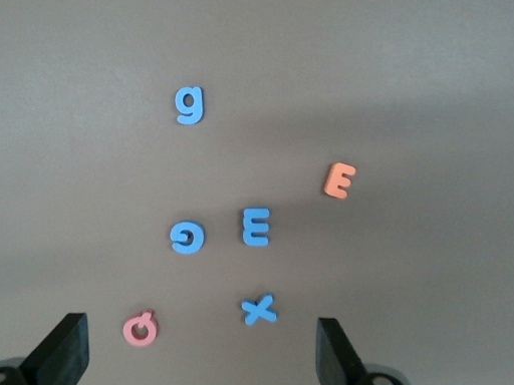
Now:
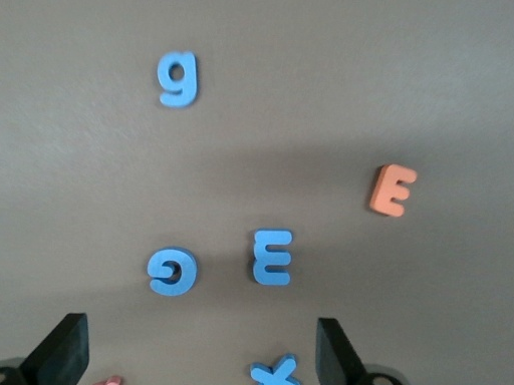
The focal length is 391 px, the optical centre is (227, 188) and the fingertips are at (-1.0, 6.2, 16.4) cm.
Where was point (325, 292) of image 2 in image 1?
[293, 250]
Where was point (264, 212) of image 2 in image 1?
[250, 195]
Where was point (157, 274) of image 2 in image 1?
[176, 239]
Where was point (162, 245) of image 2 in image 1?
[179, 219]
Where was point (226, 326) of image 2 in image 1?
[224, 274]
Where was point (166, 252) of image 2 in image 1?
[182, 224]
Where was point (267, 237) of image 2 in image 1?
[252, 212]
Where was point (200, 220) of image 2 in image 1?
[206, 201]
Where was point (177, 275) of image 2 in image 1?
[190, 239]
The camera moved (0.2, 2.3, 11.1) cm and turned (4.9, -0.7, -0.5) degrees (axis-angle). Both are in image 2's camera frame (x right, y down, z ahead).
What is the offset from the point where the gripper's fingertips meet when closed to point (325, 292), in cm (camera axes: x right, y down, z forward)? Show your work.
Match in image 1: (293, 250)
Lens distortion: small
With the camera's turn undone = (293, 250) rotated by (-4.9, 0.7, 0.5) degrees = (298, 286)
Parallax in x = 298 - 325 = -27 px
Pixels from centre = 298 - 227 = 71 px
Depth = (focal length × move right - pixels from centre × move ahead) / parallax = (391 × 0.2 - 71 × 11.1) / (-27) = (78.2 - 788.1) / (-27) = -709.9 / (-27) = 26.3 cm
Right of the camera = (x - centre x) × depth / focal length = (325 - 227) × 26.3 / 391 = 6.6 cm
Down from the camera = (y - centre y) × depth / focal length = (292 - 188) × 26.3 / 391 = 7.0 cm
From the fingertips = (right, down, depth) - fingertips = (6.6, 7.0, 26.3) - (-1.0, 6.2, 16.4) = (7.6, 0.8, 9.9) cm
Between the fingers? no
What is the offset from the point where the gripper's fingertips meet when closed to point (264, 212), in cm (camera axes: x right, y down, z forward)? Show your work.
Match in image 1: (250, 195)
Lens distortion: small
With the camera's turn undone = (250, 195) rotated by (-4.9, 0.7, 0.5) degrees = (255, 229)
Parallax in y = 229 - 212 = 17 px
Pixels from centre = 229 - 188 = 41 px
Depth = (focal length × move down - pixels from centre × move ahead) / parallax = (391 × 2.3 - 41 × 11.1) / 17 = (899.3 - 455.1) / 17 = 444.2 / 17 = 26.1 cm
Right of the camera = (x - centre x) × depth / focal length = (264 - 227) × 26.1 / 391 = 2.5 cm
Down from the camera = (y - centre y) × depth / focal length = (212 - 188) × 26.1 / 391 = 1.6 cm
From the fingertips = (right, down, depth) - fingertips = (2.5, 1.6, 26.1) - (-1.0, 6.2, 16.4) = (3.5, -4.6, 9.7) cm
Between the fingers? no
